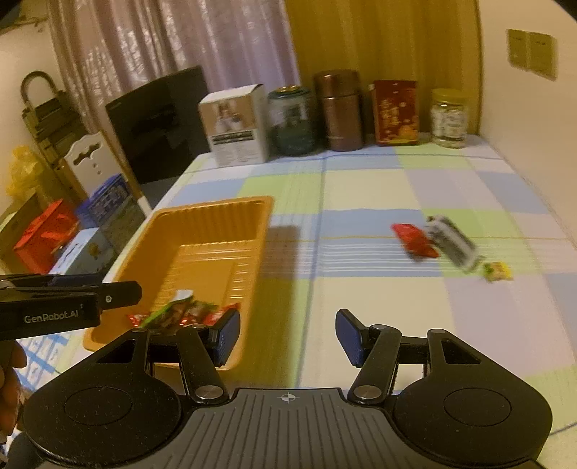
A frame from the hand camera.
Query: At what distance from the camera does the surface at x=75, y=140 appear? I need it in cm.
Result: 155.7 centimetres
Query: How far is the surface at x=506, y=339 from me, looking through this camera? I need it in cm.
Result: 21.5 centimetres
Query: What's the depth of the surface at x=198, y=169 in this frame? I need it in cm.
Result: 69.0 centimetres
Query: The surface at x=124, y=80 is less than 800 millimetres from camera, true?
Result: No
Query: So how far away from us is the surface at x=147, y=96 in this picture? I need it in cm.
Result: 70.8 centimetres
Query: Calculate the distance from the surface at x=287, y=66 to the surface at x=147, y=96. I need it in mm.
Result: 864 millimetres
